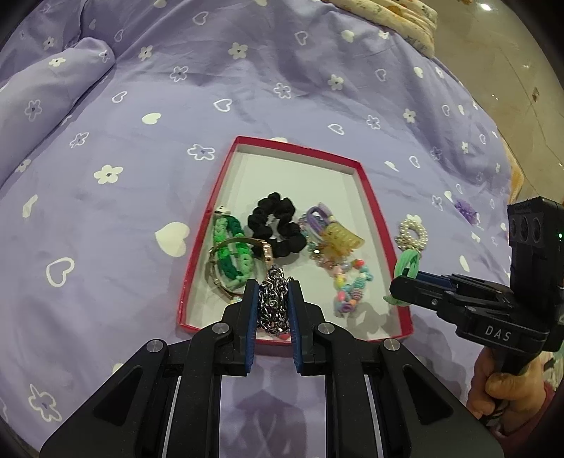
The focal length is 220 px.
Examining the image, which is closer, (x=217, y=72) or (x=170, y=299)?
(x=170, y=299)

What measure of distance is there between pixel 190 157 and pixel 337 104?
375 mm

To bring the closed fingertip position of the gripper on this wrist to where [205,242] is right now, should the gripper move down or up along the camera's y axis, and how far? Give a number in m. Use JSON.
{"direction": "up", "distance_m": 0.024}

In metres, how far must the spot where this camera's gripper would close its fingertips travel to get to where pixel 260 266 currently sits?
0.086

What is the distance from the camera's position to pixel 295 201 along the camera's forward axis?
0.284 meters

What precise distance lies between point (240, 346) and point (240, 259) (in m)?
0.133

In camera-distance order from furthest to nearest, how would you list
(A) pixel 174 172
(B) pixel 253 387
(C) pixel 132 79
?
(C) pixel 132 79, (A) pixel 174 172, (B) pixel 253 387

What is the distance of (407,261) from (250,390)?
0.531 ft

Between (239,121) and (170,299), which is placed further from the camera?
(239,121)

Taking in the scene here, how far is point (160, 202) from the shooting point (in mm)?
227

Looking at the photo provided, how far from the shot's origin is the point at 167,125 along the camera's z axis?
312mm

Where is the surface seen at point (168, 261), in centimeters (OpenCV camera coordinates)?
(-9.8, 2.8, 18.9)

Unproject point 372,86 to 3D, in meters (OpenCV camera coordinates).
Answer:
(0.263, -0.384, 0.434)

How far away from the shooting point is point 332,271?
227 mm

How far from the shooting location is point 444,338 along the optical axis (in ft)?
0.611

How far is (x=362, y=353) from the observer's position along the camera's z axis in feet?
0.217

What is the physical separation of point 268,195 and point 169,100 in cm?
31.3

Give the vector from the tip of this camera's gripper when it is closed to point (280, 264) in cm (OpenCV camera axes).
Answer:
(0.9, -0.1, 9.2)

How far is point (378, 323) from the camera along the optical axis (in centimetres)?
19.4

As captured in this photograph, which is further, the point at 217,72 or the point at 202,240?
the point at 217,72

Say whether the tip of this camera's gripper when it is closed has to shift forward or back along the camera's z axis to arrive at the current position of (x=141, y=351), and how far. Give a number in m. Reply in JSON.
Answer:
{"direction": "back", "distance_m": 0.070}

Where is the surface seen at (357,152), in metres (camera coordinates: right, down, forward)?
(0.173, -0.160, 0.394)

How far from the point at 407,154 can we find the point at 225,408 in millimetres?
622

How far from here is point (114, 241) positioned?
181mm

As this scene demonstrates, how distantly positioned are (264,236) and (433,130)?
2.043 feet

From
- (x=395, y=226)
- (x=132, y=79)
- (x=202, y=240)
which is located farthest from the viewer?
(x=132, y=79)

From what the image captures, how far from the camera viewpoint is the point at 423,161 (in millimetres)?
479
